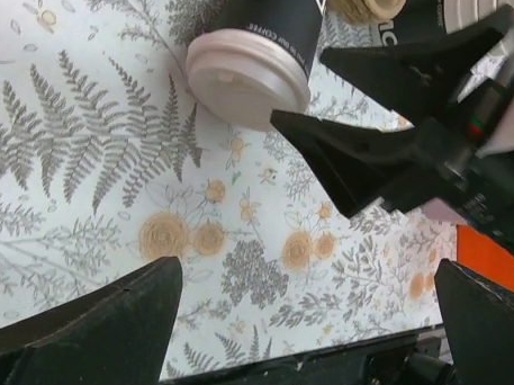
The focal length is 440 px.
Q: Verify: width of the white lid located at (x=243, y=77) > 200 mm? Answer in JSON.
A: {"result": false}
